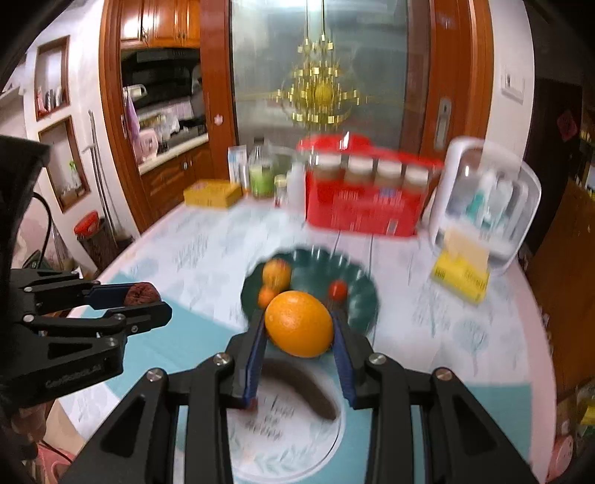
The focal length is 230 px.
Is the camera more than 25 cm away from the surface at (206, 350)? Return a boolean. true
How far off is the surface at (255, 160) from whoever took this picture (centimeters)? 63.3
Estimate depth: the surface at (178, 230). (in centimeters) 58.8
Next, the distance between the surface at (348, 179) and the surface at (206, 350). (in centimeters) 43.5
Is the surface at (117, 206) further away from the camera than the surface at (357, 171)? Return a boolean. true
